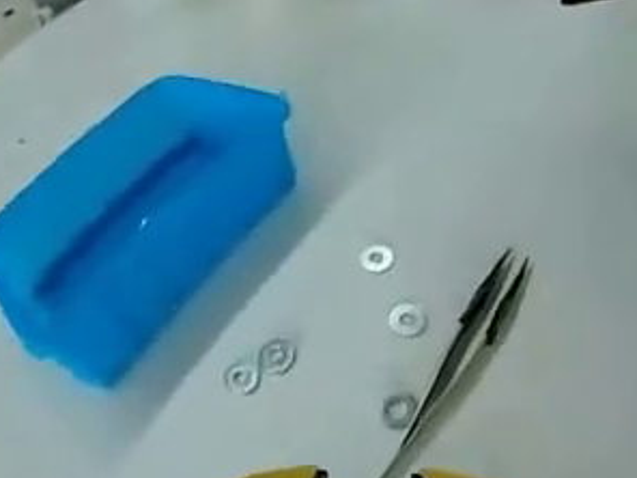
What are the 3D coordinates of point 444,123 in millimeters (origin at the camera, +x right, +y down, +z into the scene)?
(77, -72, 270)

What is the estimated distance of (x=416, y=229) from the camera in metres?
0.220

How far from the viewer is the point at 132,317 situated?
190mm

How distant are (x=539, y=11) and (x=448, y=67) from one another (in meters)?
0.157

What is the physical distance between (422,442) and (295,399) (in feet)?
0.176

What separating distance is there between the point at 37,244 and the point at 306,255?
0.169m

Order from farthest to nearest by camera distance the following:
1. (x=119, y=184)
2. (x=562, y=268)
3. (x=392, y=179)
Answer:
(x=119, y=184) → (x=392, y=179) → (x=562, y=268)

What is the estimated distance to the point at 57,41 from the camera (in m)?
0.644

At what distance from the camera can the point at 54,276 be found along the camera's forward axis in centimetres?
24.9

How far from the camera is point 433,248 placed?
0.210 m

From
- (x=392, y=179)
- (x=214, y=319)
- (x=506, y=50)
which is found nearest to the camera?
(x=214, y=319)

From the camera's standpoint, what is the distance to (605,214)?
20.0 centimetres

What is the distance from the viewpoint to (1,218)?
218 millimetres

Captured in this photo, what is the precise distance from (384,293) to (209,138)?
16.9 centimetres

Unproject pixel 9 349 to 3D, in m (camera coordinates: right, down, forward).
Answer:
(-0.190, 0.065, 0.225)

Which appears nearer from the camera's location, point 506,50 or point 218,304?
point 218,304

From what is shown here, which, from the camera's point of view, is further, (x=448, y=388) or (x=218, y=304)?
(x=218, y=304)

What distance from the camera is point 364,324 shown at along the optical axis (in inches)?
7.55

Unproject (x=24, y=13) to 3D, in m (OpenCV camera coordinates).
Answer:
(-1.517, -1.117, 1.736)

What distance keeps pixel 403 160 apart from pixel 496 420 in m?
0.155

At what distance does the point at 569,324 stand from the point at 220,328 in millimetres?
156

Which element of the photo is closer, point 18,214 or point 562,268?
point 562,268

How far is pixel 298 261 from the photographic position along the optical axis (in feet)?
0.729
